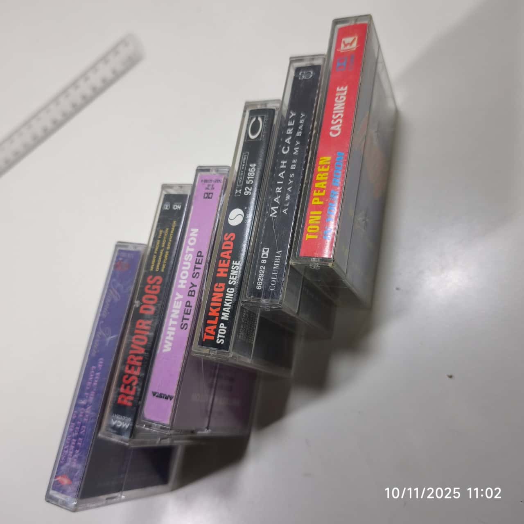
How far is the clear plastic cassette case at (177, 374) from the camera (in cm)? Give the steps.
Edge pixels: (226, 166), (162, 444)
Real size ≈ 13.3 cm
Size in pixels = √((226 - 162)² + (444 - 166)²) = 285 px
Focal length ≈ 460 px
Distance from the camera = focal length × real size / size in pixels = 460 × 13.3 / 285 = 21.5 cm
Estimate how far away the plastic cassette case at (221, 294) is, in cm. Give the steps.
Edge pixels: (277, 100), (223, 362)
Real size ≈ 12.5 cm
Size in pixels = √((277 - 223)² + (362 - 100)²) = 268 px
Distance from the camera = focal length × real size / size in pixels = 460 × 12.5 / 268 = 21.5 cm
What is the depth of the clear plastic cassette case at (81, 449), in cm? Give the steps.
Edge pixels: (145, 245), (70, 510)
Real size ≈ 13.3 cm
Size in pixels = √((145 - 70)² + (510 - 245)²) = 275 px
Distance from the camera = focal length × real size / size in pixels = 460 × 13.3 / 275 = 22.2 cm
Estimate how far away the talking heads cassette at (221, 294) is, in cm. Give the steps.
Edge pixels: (278, 100), (225, 363)
Real size ≈ 12.5 cm
Size in pixels = √((278 - 225)² + (363 - 100)²) = 268 px
Distance from the camera = focal length × real size / size in pixels = 460 × 12.5 / 268 = 21.5 cm
